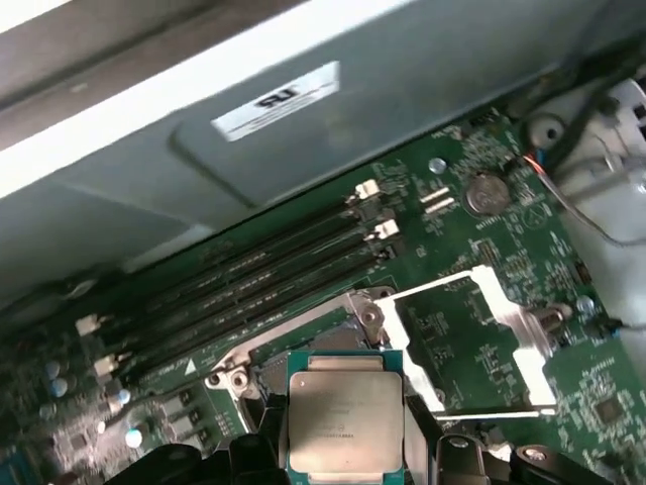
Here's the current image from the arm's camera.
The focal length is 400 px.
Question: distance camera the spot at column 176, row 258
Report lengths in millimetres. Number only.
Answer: 198

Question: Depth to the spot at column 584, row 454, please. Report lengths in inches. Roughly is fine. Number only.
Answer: 8

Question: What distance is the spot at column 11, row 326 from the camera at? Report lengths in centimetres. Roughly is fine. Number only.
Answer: 18

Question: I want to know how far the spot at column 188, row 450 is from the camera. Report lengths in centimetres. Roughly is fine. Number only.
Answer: 10

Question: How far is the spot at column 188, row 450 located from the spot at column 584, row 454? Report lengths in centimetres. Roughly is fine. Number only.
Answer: 19

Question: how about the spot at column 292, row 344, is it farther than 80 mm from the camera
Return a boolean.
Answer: True

